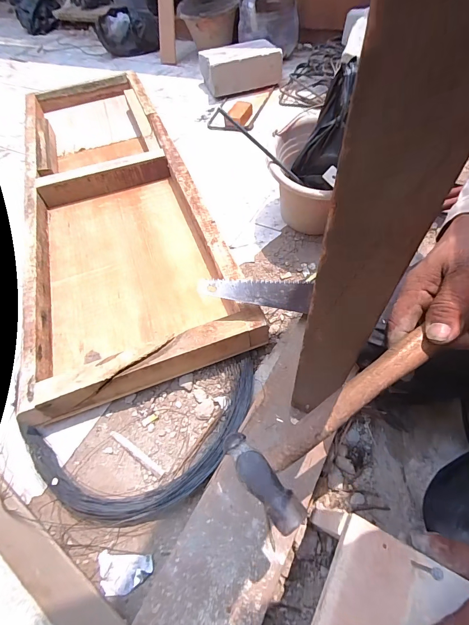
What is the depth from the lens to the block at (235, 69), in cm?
117.2
